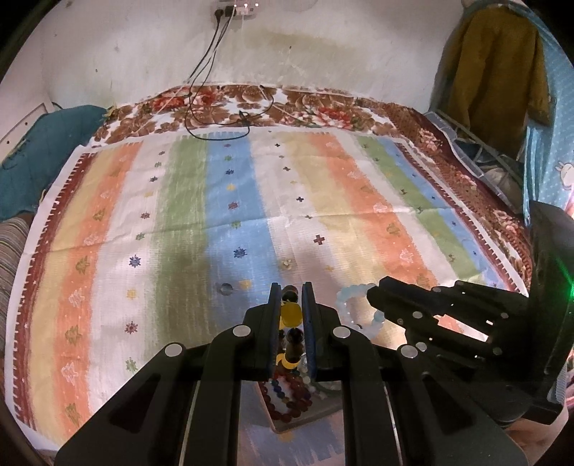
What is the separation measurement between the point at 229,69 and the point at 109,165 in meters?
0.612

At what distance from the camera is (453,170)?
0.793 meters

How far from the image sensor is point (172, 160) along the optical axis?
0.489m

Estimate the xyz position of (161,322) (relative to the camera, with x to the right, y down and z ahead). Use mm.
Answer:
(-183, 121, 256)

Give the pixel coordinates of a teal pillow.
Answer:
[43, 154]

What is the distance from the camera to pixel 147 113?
61.4cm

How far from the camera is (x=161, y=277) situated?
0.990ft

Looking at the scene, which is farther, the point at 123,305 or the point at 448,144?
the point at 448,144

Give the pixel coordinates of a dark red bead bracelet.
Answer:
[283,412]

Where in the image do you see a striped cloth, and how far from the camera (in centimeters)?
(251, 201), 44.2 centimeters

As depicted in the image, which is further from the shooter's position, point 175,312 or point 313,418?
point 175,312

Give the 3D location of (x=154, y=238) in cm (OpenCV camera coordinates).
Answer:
(-24.6, 0.3, 34.4)

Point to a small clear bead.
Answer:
(226, 288)

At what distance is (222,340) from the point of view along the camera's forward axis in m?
0.072

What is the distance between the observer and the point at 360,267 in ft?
1.241

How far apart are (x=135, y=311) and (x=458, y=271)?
0.649 metres

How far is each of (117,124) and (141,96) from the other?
0.667 feet

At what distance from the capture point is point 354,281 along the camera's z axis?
356mm

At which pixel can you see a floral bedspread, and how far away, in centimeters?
(287, 104), 76.6 centimeters

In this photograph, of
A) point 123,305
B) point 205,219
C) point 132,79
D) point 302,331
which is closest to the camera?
point 302,331

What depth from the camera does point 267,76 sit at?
76.6 centimetres

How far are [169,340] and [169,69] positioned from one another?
964 mm
